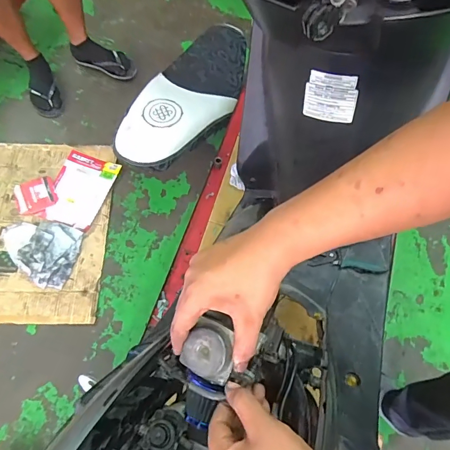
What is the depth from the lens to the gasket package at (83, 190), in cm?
130.8
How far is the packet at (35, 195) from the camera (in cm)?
128.9
